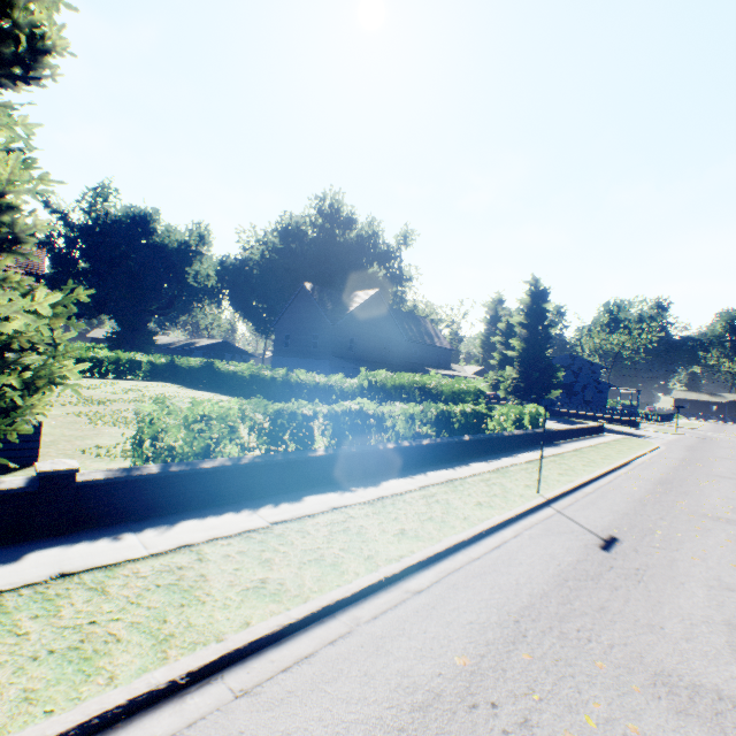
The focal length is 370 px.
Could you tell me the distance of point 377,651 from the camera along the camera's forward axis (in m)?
3.62

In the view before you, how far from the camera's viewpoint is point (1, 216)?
5.13 metres

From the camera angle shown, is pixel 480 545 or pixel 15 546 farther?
pixel 480 545

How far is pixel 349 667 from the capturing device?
11.1ft

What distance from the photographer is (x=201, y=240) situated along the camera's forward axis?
61781 millimetres

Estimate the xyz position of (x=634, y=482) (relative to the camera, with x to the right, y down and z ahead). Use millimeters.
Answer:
(8845, 3802, 12227)

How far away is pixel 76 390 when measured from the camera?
610 centimetres

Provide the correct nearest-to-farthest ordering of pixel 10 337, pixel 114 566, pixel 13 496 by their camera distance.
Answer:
pixel 114 566 → pixel 13 496 → pixel 10 337

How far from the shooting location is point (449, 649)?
12.3 ft

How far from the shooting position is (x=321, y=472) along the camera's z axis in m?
8.36

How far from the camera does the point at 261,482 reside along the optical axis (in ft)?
24.0

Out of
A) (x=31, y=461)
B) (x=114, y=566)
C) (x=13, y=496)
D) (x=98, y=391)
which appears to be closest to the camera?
(x=114, y=566)

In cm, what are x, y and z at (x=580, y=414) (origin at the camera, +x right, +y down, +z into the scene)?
(2315, 508, 4016)

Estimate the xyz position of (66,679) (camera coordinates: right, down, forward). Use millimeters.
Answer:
(-2342, 2414, 2855)

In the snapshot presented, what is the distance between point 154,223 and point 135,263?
300 inches

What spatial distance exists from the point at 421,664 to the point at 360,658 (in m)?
0.58

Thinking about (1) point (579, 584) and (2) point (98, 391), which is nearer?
(1) point (579, 584)

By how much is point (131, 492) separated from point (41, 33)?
22.8ft

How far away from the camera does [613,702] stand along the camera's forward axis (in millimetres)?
3287

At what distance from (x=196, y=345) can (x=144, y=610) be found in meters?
62.7

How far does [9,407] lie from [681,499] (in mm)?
15678

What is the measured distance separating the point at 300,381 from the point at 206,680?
66.8 ft

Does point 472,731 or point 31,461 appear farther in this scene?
point 31,461
